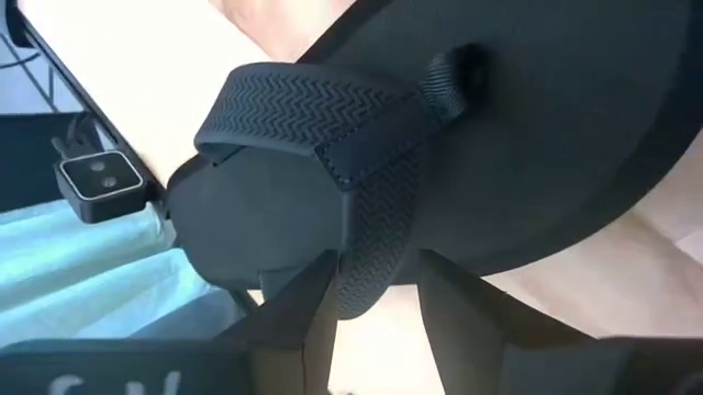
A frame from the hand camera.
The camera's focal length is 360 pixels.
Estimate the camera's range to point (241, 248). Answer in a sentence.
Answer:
From where the picture was taken, point (241, 248) is about 8.0 inches away.
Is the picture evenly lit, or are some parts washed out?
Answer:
Some parts are washed out
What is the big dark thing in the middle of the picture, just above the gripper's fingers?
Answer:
It is a black flip-flop sandal with textured straps.
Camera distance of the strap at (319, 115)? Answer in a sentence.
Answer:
The strap at (319, 115) is at a depth of 4.4 inches.
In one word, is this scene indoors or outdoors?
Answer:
Indoors
